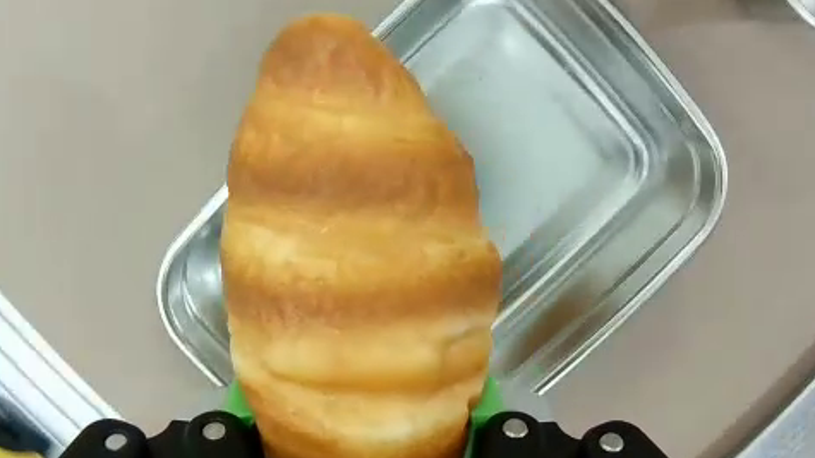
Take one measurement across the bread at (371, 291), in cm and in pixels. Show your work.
True size ≈ 4.9 cm
Opposite edges: (223, 291), (498, 291)
Apparent size = 498 - 223 = 275 px
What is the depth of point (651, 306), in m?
0.253
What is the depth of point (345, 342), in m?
0.096
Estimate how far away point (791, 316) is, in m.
0.249
